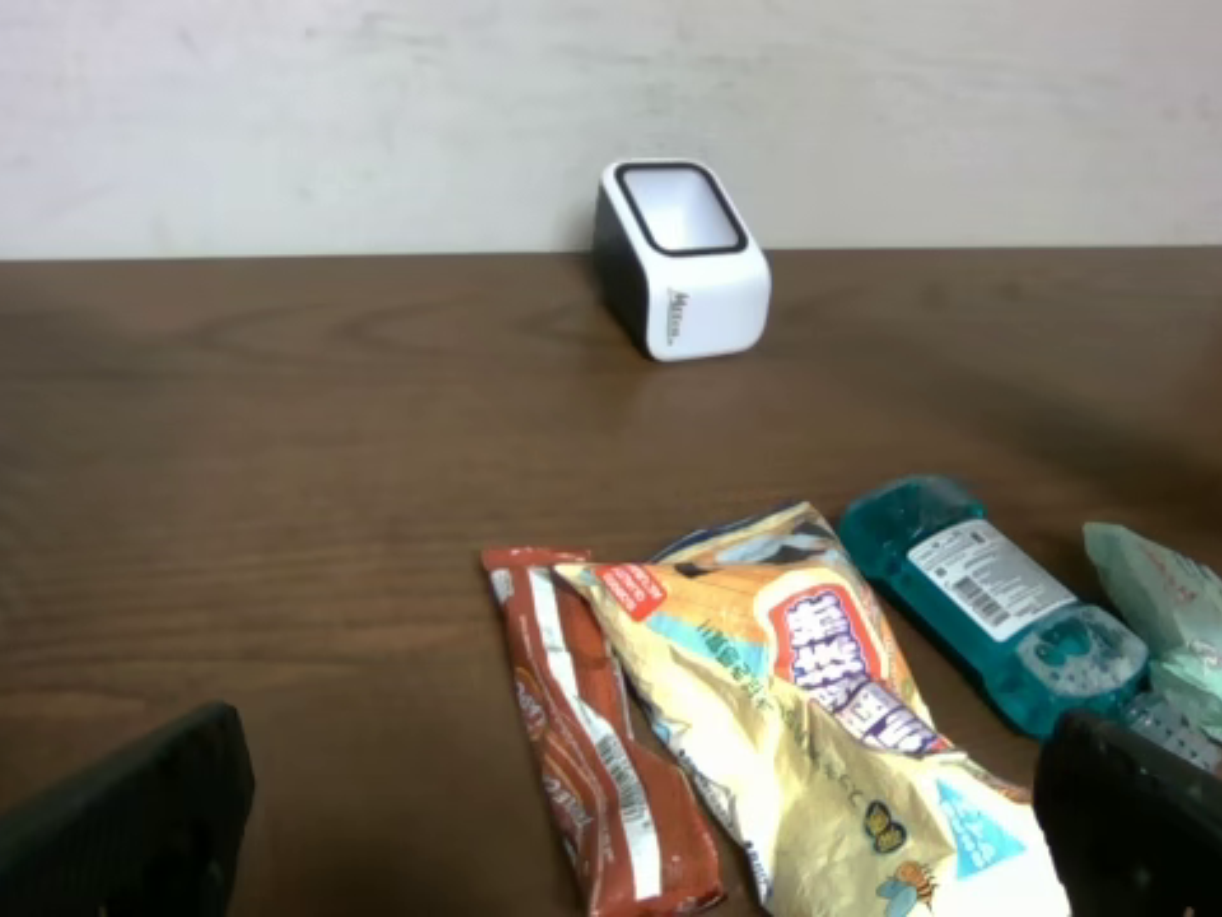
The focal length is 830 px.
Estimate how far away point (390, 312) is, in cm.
53.0
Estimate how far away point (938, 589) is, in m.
0.36
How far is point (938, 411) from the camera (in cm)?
53.8
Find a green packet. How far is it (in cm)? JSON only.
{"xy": [1218, 673], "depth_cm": 33.5}
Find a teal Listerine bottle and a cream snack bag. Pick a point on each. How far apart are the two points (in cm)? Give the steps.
Teal Listerine bottle: at (1052, 653), depth ~ 33.4 cm
Cream snack bag: at (882, 831), depth ~ 24.8 cm
Difference across the image ~ 10.1 cm
Depth difference = 33.4 - 24.8 = 8.6 cm
Distance = sqrt(difference across the image**2 + depth difference**2) = sqrt(10.1**2 + 8.6**2) = 13.3 cm
